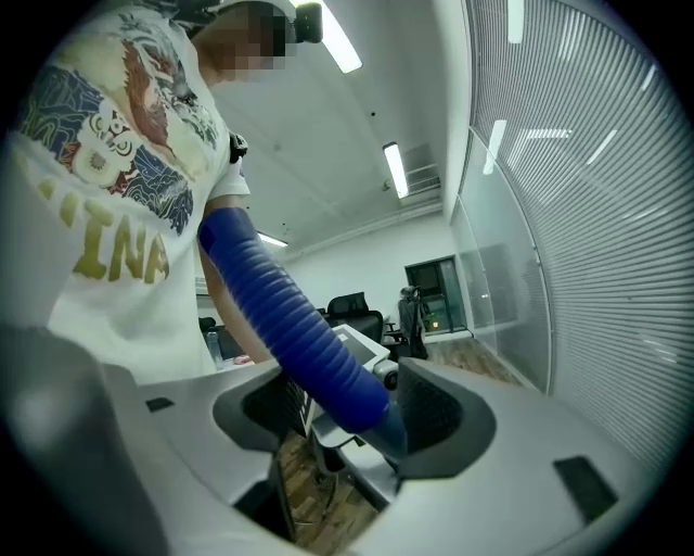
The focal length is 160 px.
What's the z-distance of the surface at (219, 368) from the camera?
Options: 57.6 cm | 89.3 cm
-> 89.3 cm
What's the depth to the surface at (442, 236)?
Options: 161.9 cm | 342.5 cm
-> 342.5 cm
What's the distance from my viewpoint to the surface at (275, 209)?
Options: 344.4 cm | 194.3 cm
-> 344.4 cm
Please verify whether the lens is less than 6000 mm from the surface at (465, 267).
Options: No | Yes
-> Yes
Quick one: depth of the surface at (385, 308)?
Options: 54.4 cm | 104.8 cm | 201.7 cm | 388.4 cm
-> 388.4 cm
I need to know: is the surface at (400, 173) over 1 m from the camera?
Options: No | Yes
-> Yes
